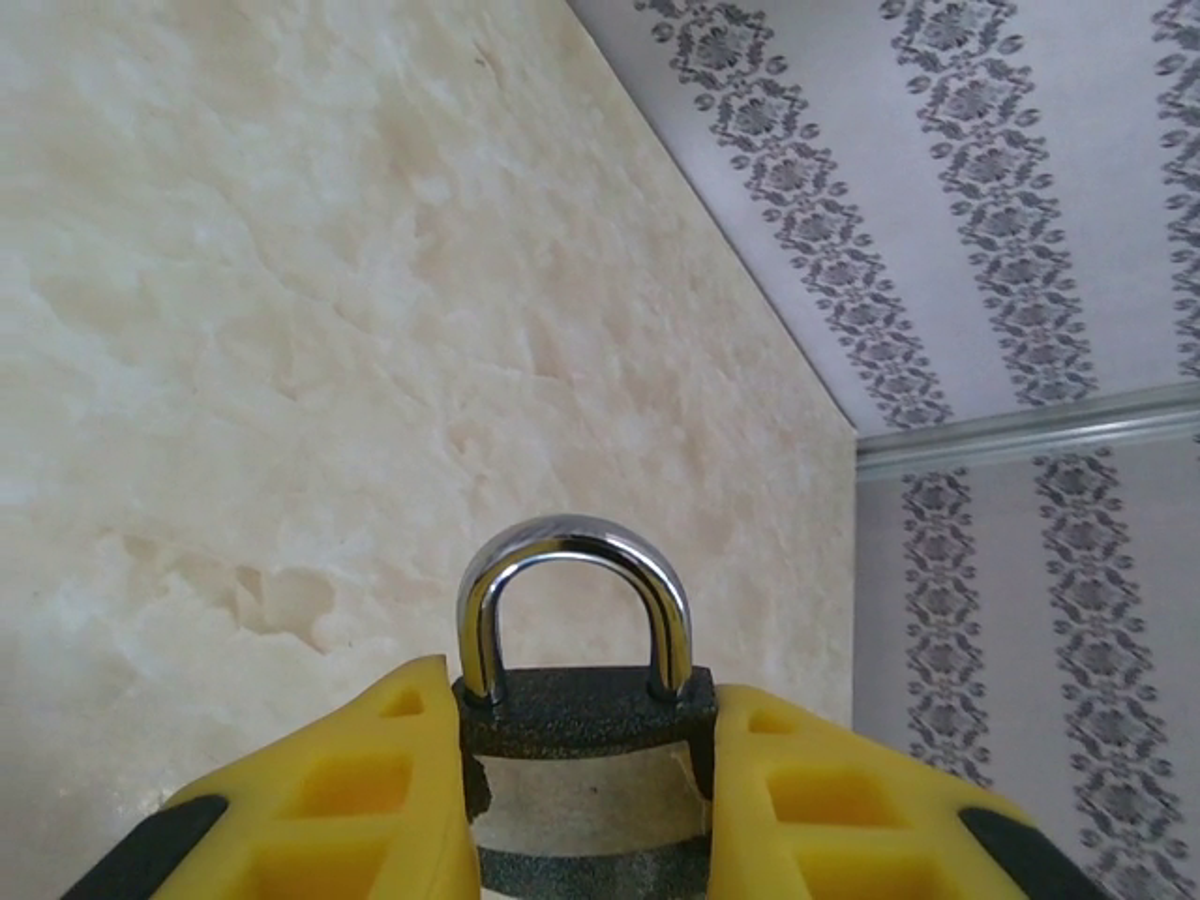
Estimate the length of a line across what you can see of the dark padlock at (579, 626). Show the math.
Real size ≈ 2.8 cm
Opposite edges: (571, 516), (590, 757)
Size in pixels = sqrt((590 - 571)^2 + (757 - 516)^2) = 242 px
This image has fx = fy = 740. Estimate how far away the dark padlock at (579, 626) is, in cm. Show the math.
Distance from the camera = focal length * real size / size in pixels = 740 * 2.8 / 242 = 8.6 cm
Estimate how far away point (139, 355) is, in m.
0.234
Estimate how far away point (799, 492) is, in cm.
67.5
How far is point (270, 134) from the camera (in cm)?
28.5
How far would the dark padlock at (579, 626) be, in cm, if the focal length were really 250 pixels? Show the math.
Distance from the camera = focal length * real size / size in pixels = 250 * 2.8 / 242 = 2.9 cm
